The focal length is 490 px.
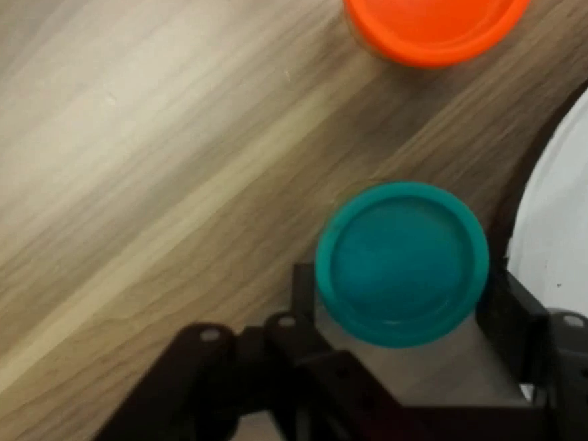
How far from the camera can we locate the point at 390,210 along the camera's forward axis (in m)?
0.145

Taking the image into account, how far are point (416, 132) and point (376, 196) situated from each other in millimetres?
55

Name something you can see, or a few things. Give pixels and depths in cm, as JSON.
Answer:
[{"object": "teal lid", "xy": [402, 265], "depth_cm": 14.6}]

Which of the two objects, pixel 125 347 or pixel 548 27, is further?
pixel 125 347

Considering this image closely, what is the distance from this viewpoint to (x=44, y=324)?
203 millimetres

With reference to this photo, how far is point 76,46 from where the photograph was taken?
0.180m

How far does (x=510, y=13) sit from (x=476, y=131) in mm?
64

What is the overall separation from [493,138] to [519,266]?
5.0 centimetres

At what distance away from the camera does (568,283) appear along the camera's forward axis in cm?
19.5

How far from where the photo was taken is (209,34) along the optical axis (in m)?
0.179

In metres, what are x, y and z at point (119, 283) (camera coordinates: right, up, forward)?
(-0.070, -0.026, 0.199)

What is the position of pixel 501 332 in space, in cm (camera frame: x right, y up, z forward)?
(6.3, -3.4, 14.6)

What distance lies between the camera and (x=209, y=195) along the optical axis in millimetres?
192

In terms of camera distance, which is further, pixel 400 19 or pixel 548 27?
pixel 548 27

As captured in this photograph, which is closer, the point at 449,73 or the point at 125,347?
the point at 449,73

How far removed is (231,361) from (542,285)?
12.5 cm

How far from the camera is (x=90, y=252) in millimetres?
197

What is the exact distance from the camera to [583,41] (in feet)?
0.585
